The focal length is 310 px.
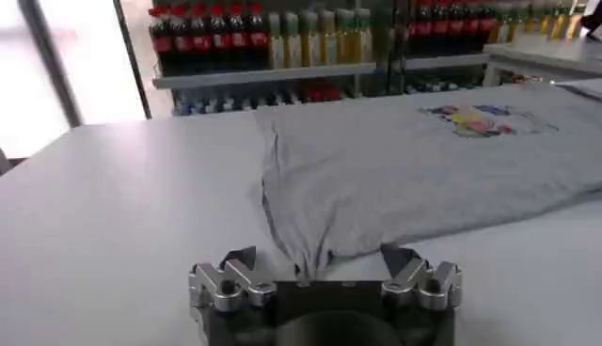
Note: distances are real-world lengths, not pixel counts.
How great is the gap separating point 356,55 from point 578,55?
2.312 feet

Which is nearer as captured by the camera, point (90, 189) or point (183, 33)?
point (90, 189)

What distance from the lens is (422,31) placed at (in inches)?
50.21

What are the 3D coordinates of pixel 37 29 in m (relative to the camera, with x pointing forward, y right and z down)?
(1.564, -1.341, -0.747)

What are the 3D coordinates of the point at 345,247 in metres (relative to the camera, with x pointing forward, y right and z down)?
(0.229, 0.032, 0.052)

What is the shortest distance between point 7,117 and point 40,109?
7.75 inches

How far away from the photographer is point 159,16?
44.86 inches

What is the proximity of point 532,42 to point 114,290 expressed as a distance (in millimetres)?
1371

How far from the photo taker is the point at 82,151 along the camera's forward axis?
0.412 m

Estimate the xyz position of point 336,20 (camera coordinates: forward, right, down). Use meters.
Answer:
(1.233, 0.137, -0.626)

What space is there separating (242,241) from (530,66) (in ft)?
3.865

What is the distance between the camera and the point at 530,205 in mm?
267

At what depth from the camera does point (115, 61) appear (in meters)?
1.713

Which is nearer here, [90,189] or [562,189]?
[562,189]

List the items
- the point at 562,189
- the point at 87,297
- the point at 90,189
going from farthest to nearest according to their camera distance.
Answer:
the point at 90,189
the point at 562,189
the point at 87,297

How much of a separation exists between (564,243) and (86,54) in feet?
6.959

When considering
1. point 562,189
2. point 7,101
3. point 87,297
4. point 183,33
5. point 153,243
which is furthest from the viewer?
point 7,101

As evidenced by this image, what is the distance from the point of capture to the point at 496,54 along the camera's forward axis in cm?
112.3

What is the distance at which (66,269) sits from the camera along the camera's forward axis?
0.723 ft

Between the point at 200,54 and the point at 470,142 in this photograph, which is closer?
the point at 470,142

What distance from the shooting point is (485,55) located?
1325 millimetres

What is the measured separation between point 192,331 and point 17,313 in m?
0.113

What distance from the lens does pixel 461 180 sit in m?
0.311
